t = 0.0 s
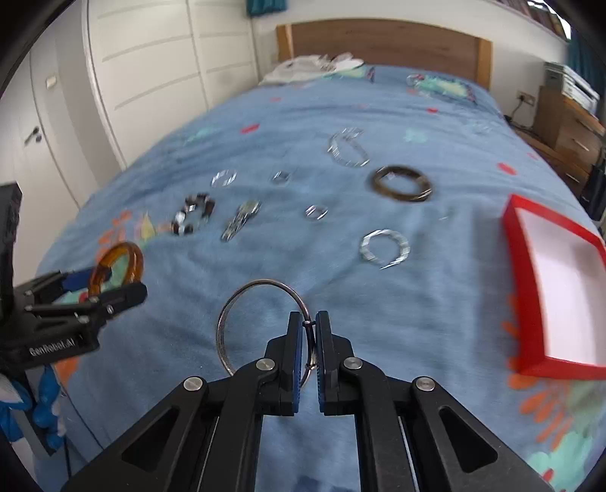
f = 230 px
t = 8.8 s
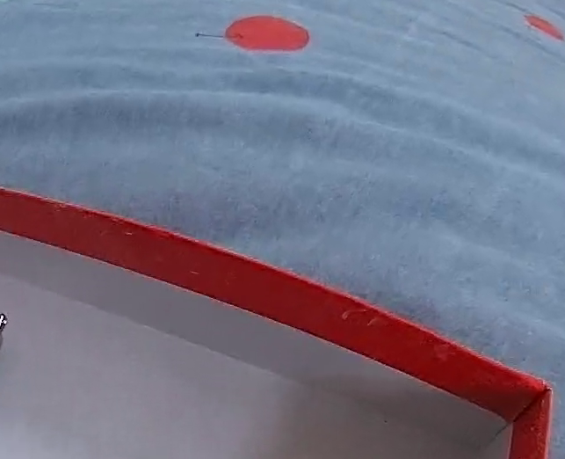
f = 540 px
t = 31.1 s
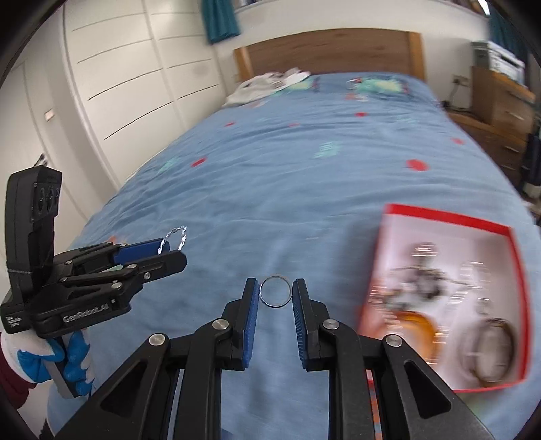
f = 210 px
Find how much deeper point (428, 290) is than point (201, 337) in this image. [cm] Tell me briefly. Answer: Depth difference is 11.3 cm.
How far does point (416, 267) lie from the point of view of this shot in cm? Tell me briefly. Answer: Around 20.0 cm.
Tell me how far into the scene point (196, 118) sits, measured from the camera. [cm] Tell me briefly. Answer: Its depth is about 149.3 cm.
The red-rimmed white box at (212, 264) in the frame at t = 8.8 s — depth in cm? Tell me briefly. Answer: The depth is 12.3 cm.
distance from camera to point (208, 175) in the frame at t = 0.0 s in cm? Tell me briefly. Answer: 33.1 cm or so.
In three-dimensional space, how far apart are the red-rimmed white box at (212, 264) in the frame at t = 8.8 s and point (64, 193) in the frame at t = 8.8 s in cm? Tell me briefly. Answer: About 8.2 cm, straight-line.
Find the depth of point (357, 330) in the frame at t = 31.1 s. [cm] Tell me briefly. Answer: It's roughly 17.5 cm from the lens.
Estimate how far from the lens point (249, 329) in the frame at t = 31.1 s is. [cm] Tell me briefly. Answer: The camera is 7.8 cm from point (249, 329) in the frame at t = 31.1 s.
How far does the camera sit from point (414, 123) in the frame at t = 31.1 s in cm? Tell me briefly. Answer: 52.3 cm.
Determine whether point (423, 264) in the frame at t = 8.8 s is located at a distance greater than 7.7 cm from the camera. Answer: yep
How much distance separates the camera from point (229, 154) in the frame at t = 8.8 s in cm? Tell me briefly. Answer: I'd estimate 19.8 cm.
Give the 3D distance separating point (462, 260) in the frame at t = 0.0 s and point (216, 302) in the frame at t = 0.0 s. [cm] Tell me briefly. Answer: Around 22.4 cm.
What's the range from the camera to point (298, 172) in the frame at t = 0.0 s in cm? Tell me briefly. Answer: 29.7 cm or so.
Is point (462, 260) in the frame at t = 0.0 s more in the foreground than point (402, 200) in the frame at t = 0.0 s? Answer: yep
